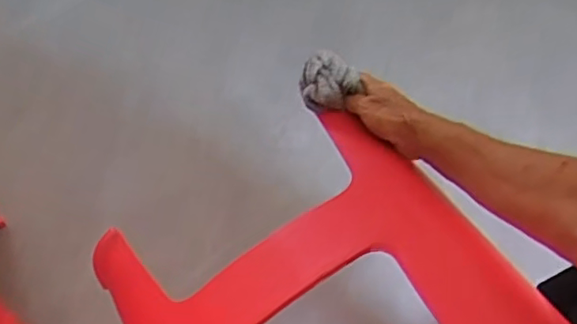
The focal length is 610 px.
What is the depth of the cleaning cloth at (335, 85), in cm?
65.2
